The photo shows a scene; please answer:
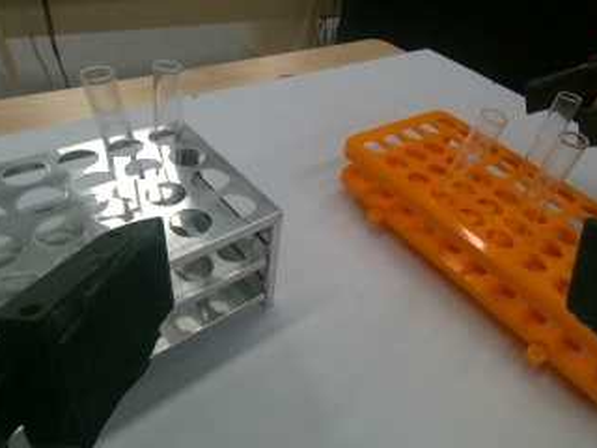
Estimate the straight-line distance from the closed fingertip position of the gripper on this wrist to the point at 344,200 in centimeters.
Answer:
21.9

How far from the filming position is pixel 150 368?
8.28 inches

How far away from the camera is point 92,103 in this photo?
201 millimetres

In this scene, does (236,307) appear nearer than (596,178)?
Yes

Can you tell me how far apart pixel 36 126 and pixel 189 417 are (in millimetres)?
329

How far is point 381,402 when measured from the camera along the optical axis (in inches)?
8.24

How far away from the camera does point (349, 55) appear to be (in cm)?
61.8

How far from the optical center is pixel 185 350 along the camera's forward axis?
0.220 meters

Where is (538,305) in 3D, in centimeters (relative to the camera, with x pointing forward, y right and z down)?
(21.3, 13.2, 4.5)

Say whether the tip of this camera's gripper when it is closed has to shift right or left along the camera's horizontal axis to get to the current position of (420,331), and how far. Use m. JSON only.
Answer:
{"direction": "right", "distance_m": 0.057}

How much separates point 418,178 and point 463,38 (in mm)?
1157

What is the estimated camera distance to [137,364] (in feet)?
0.255

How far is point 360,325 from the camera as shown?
24.3 cm

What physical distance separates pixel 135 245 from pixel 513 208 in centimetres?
25.6

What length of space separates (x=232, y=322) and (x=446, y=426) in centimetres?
12.8

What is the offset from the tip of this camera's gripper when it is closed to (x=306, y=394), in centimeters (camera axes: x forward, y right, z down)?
(9.8, -1.3, 8.6)

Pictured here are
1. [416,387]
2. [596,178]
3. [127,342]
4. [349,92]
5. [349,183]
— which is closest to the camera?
[127,342]

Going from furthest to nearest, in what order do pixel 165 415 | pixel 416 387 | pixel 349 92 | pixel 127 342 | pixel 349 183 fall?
pixel 349 92, pixel 349 183, pixel 416 387, pixel 165 415, pixel 127 342

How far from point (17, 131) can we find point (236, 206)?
0.962 feet

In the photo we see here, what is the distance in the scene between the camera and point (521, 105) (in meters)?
0.504

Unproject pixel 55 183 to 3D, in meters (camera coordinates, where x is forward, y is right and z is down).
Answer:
(0.195, -0.112, -0.019)

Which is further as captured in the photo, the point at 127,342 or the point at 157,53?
the point at 157,53

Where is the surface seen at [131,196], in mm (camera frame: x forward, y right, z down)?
(195, -78, -13)

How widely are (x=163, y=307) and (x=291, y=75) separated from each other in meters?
0.501

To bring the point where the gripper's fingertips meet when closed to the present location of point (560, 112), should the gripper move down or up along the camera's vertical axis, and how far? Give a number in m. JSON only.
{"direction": "up", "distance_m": 0.073}

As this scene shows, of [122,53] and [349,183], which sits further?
[122,53]

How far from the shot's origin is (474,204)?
26.2cm
